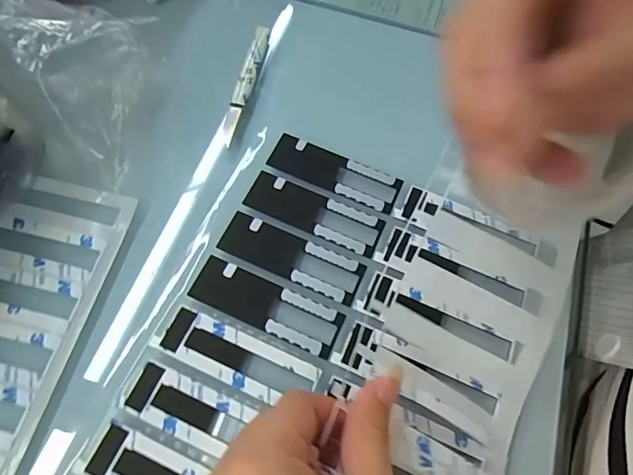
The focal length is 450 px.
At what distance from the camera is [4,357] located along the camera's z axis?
9.17 inches

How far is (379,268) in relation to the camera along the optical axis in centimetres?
26.6

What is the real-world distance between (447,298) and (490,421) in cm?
6.7

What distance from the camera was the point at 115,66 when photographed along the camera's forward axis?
28.2cm

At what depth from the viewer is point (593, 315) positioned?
28.4cm

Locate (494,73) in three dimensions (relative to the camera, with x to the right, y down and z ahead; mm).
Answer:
(46, -42, 116)

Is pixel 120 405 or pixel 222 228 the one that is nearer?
pixel 120 405

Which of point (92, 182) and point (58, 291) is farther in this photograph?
point (92, 182)

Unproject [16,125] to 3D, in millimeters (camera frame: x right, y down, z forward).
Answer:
(-189, -71, 283)

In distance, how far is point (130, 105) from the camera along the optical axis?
28.9 centimetres

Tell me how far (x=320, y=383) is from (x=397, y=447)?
0.050 meters

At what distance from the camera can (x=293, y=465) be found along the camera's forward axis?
0.154 meters

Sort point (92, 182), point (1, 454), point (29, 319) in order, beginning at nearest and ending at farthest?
point (1, 454) < point (29, 319) < point (92, 182)

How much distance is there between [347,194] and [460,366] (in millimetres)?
122

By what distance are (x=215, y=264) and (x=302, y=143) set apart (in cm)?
10.1

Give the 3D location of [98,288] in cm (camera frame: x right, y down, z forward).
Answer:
(-12.4, 2.9, 25.5)

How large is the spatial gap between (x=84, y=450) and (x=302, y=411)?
118 millimetres

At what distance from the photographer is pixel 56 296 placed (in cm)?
24.8

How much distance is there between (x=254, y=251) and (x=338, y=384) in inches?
3.54

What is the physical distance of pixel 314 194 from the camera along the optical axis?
0.939ft

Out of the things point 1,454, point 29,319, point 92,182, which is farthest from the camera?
point 92,182

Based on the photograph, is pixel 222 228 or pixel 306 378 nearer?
pixel 306 378

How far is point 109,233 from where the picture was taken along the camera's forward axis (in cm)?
26.7
